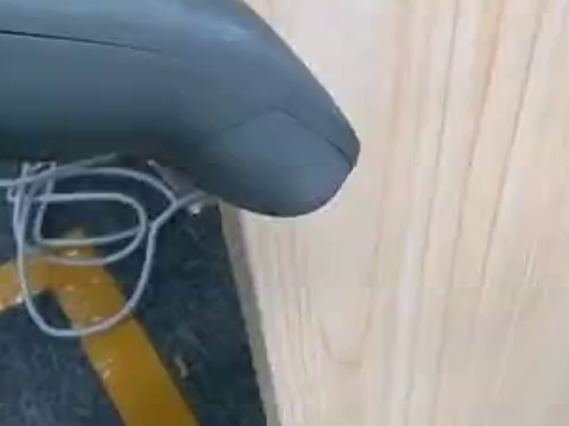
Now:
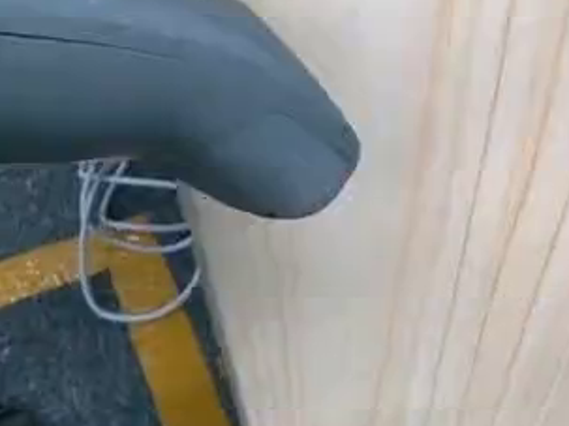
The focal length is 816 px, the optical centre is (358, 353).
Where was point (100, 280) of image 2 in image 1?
[45, 299]
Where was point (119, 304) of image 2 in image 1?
[67, 320]
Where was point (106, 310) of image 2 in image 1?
[55, 327]
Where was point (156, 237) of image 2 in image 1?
[97, 249]
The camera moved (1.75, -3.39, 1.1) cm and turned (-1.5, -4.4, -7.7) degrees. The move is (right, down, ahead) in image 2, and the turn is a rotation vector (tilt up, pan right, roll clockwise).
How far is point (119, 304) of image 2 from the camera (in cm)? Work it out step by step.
Match in image 1: (67, 320)
Lens distortion: small
Without the rotation = (67, 320) rotated by (1.5, 4.4, 7.7) degrees = (143, 266)
Parallax in y = 266 - 304 = -38 px
Pixels from centre = 266 - 353 = -87 px
Depth = (focal length * move down - pixels from centre * move ahead) / parallax = (816 * (-3.39) - (-87) * 1.1) / (-38) = (-2766.24 - (-95.7)) / (-38) = -2670.54 / (-38) = 70.3 cm
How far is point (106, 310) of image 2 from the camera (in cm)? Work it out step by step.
Match in image 1: (55, 327)
Lens distortion: small
Without the rotation = (55, 327) rotated by (1.5, 4.4, 7.7) degrees = (131, 271)
Parallax in y = 271 - 310 = -39 px
Pixels from centre = 271 - 353 = -82 px
Depth = (focal length * move down - pixels from centre * move ahead) / parallax = (816 * (-3.39) - (-82) * 1.1) / (-39) = (-2766.24 - (-90.2)) / (-39) = -2676.04 / (-39) = 68.6 cm
